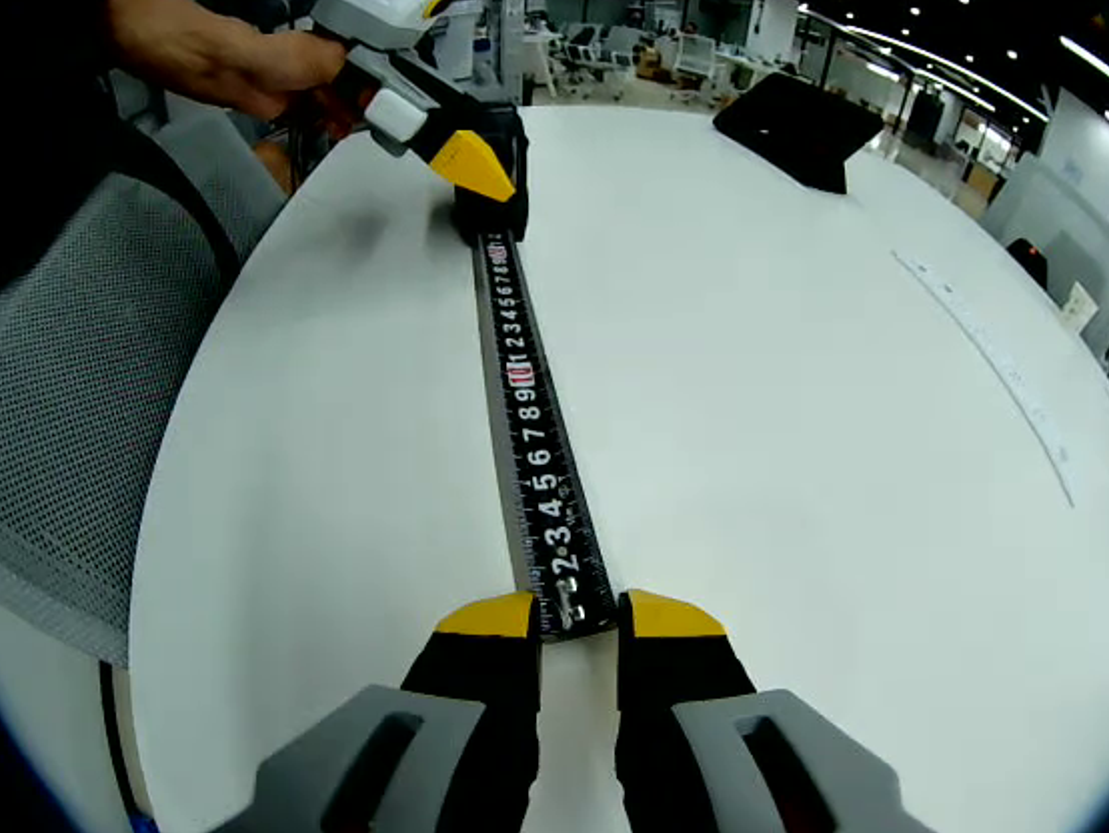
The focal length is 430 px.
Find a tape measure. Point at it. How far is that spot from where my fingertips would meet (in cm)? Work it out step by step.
Where the fingertips would meet: at (594, 578), depth ~ 12.5 cm
Tape measure: at (557, 555), depth ~ 12.0 cm
Ahead = object depth - fingertip depth = 12.0 - 12.5 = -0.5 cm
Right of the fingertips ~ -1.1 cm
Down from the fingertips ~ -1.0 cm
Straight-line distance = sqrt(ahead**2 + right**2 + down**2) = sqrt((-0.5)**2 + (-1.1)**2 + (-1.0)**2) = 1.6 cm
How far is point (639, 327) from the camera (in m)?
0.212
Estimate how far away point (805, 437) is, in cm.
17.6
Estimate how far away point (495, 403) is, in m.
0.171
